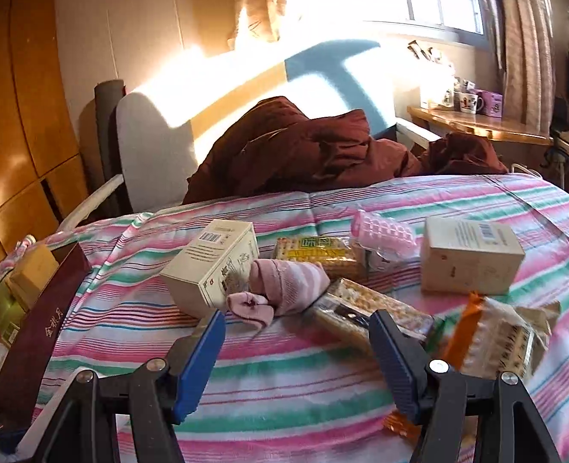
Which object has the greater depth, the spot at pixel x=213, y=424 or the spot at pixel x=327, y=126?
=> the spot at pixel x=327, y=126
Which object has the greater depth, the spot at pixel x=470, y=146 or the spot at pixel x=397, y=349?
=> the spot at pixel x=470, y=146
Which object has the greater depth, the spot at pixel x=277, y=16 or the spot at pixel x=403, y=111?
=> the spot at pixel x=403, y=111
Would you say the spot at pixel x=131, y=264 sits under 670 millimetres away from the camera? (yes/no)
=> yes
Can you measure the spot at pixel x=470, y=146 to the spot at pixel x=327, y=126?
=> 310 millimetres
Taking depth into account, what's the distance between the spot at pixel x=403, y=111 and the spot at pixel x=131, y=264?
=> 1239 millimetres
